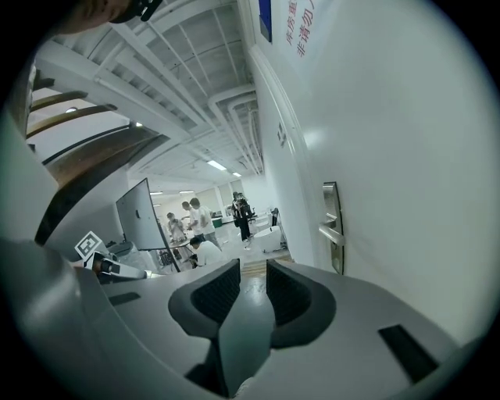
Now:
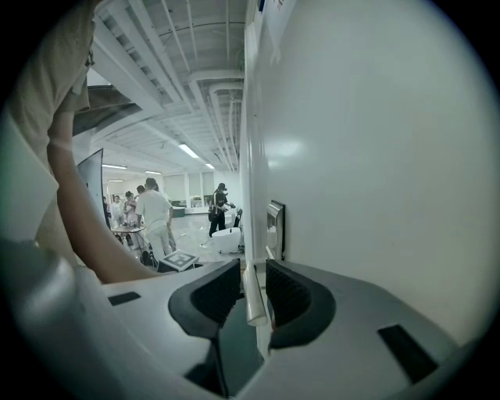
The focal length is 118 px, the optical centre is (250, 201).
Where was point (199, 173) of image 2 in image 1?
[228, 183]
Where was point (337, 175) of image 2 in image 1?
[356, 160]
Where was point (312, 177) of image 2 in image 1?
[346, 162]
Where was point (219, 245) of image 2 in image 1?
[263, 245]
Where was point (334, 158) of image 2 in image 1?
[353, 154]
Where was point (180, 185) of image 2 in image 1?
[213, 198]
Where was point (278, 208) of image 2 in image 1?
[331, 186]
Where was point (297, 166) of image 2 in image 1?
[337, 158]
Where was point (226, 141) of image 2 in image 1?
[249, 148]
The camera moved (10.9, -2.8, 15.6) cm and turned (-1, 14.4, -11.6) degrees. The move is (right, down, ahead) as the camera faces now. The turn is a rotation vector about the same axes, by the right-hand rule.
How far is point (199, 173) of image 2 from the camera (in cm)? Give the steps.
Match in image 1: (228, 183)
Lens distortion: small
Without the rotation = (228, 183) rotated by (1, -14.4, 11.6) degrees = (200, 172)
Parallax in x = 200 - 199 = 1 px, too small to triangulate
Depth by eye ≈ 422.8 cm
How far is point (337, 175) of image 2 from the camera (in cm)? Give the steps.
Match in image 1: (356, 160)
Lens distortion: too large to triangulate
Depth by eye ≈ 7.4 cm
